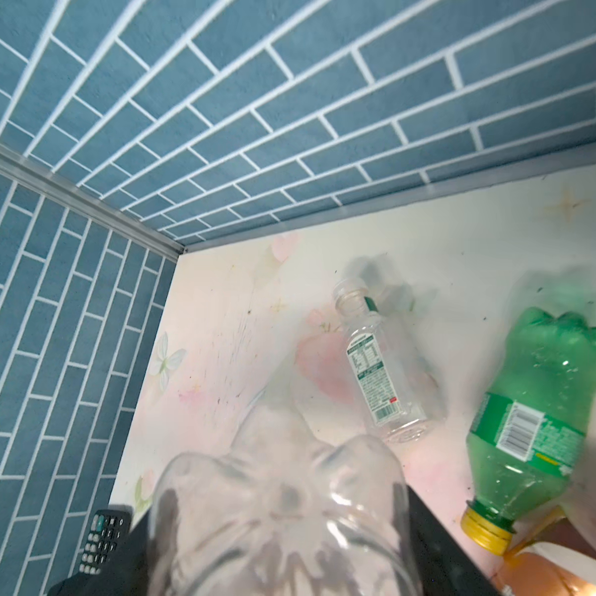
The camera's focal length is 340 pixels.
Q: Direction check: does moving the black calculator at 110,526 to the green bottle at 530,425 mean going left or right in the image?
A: right
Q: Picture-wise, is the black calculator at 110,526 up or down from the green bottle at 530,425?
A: down
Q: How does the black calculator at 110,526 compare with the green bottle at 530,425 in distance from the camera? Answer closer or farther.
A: farther
